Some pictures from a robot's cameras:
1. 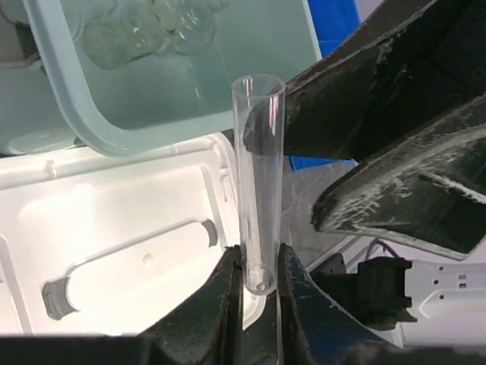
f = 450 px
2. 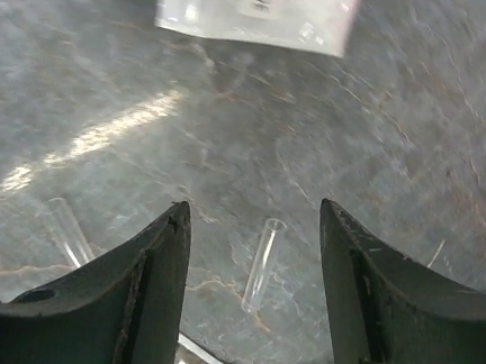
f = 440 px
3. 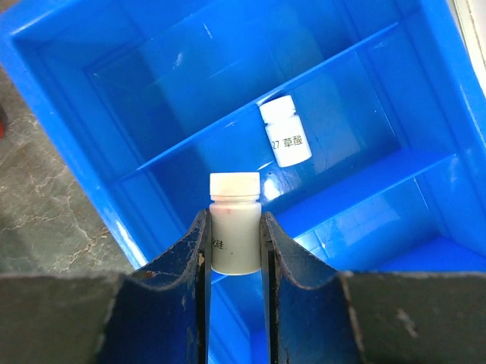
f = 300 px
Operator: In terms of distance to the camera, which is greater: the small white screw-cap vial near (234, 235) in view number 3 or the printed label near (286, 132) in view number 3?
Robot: printed label
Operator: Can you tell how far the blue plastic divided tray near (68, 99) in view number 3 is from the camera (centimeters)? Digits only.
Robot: 16.3
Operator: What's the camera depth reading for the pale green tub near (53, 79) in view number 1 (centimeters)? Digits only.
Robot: 21.3
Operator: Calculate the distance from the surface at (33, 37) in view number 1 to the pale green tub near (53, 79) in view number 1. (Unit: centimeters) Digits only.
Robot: 2.2
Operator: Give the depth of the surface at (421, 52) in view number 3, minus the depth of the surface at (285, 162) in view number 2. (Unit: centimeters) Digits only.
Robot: -10.3
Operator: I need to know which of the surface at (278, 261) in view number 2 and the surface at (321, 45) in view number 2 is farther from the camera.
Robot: surface at (278, 261) in view number 2
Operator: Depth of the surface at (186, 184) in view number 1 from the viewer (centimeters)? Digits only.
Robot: 47.0
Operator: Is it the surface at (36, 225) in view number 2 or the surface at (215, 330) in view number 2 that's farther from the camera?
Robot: surface at (215, 330) in view number 2
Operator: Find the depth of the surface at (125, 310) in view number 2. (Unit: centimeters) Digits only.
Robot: 7.7
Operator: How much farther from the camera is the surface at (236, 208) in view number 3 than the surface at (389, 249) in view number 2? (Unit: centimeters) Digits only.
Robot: 2.8
